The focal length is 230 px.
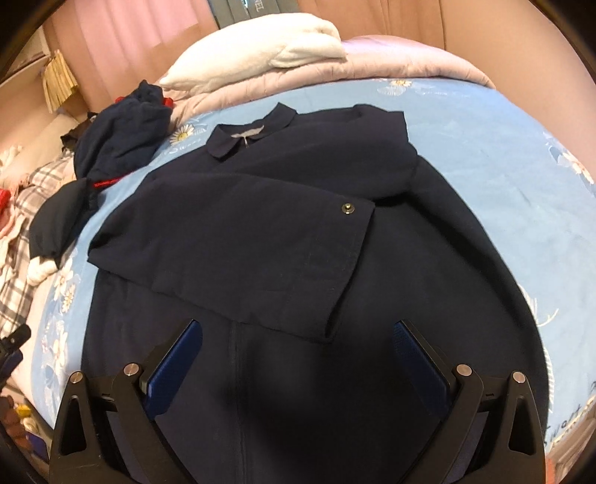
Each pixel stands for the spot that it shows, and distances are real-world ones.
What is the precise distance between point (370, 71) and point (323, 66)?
12.8cm

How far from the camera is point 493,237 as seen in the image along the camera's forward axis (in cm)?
16.1

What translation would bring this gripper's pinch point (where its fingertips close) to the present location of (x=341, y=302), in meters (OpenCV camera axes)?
(0.031, -0.002, 0.035)

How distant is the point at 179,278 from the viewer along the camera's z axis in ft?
0.70

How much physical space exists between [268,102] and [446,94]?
0.43 m

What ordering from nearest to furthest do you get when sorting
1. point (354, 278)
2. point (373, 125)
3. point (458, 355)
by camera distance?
point (458, 355) → point (354, 278) → point (373, 125)

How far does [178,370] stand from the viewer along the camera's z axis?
0.08 metres

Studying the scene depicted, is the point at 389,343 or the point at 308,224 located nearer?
the point at 389,343

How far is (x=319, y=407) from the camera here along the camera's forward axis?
0.13 m

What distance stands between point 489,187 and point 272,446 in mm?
330

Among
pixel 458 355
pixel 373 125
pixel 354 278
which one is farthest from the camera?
pixel 373 125

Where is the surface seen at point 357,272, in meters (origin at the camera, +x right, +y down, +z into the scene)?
(0.046, 0.013, 0.175)

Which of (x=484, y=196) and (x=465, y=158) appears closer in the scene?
(x=484, y=196)

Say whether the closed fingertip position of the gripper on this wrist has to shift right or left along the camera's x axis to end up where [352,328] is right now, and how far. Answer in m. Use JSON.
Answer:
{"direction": "right", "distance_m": 0.037}

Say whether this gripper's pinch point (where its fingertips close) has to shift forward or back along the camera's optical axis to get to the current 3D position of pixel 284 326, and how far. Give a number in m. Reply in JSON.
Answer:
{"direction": "forward", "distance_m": 0.033}

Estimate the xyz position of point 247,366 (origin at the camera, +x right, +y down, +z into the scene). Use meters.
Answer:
(-0.037, 0.082, 0.153)

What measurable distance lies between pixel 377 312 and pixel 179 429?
185mm

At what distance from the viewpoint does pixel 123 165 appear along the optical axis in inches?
17.66

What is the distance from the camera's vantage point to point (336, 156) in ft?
0.69

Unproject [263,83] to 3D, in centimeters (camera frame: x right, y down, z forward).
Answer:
(-8.9, -45.9, 48.1)

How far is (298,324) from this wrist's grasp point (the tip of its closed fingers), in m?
0.03

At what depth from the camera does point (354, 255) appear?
0.15 meters

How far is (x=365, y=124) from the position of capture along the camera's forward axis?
265 millimetres

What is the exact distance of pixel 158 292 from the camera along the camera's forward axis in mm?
212

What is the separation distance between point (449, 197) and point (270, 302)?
172 mm

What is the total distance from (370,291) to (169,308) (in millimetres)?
185

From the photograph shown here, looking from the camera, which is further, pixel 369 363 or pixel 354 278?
pixel 354 278
